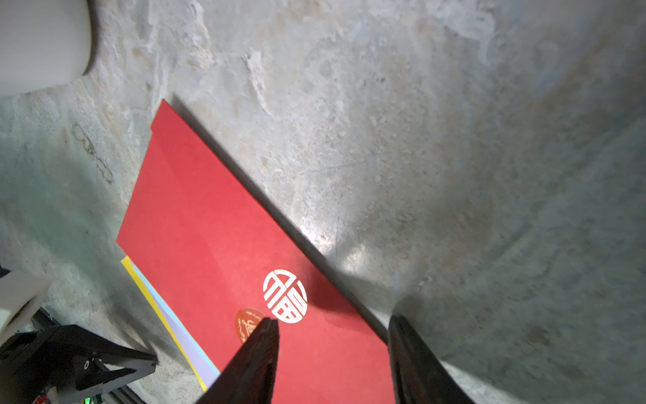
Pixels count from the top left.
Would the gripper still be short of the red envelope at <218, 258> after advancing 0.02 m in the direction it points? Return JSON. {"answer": true}
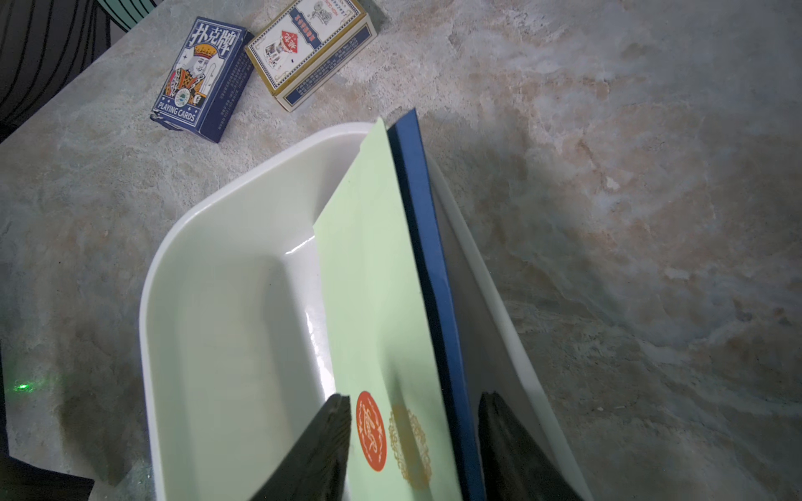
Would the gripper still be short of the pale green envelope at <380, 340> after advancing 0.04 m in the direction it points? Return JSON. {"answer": false}
